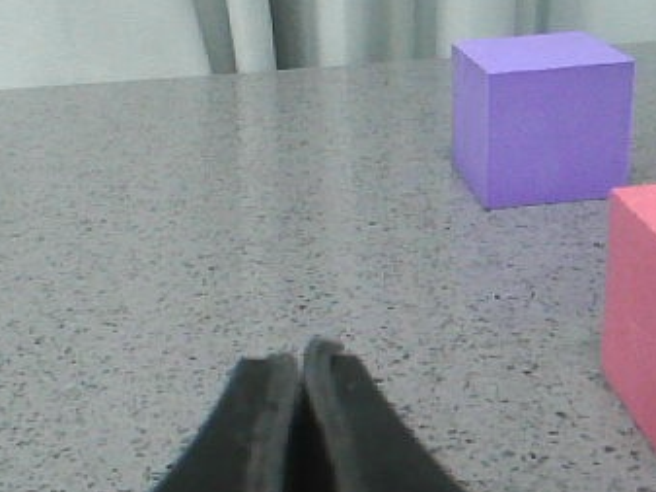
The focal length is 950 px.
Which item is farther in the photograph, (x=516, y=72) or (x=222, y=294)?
(x=516, y=72)

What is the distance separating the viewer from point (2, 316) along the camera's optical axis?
0.34m

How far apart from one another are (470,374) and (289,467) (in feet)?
0.65

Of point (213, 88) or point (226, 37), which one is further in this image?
point (226, 37)

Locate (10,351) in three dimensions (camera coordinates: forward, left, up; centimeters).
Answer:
(31.7, 10.5, -3.5)

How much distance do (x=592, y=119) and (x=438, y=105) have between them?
0.16 meters

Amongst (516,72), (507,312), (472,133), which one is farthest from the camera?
(472,133)

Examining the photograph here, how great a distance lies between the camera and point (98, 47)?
632mm

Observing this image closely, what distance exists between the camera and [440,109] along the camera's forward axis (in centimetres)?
54.0

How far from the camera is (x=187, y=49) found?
25.18 inches

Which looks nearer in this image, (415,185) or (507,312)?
(507,312)

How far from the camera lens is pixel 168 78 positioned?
0.64 m

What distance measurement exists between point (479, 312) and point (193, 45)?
37.9 centimetres

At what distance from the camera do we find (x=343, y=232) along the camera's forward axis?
39.3 cm

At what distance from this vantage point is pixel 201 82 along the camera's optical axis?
626 millimetres

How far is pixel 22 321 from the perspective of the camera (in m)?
0.34

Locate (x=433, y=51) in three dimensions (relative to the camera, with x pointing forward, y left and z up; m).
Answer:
(0.677, -0.075, 0.139)

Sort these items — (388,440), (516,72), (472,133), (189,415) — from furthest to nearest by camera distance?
(472,133)
(516,72)
(189,415)
(388,440)

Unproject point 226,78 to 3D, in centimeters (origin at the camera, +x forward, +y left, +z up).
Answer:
(63.4, 6.8, 11.2)

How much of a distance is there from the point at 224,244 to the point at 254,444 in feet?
0.97

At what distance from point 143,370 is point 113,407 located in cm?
2.0

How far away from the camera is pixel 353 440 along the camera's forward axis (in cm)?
9.5

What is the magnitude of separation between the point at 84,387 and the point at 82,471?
0.04 metres
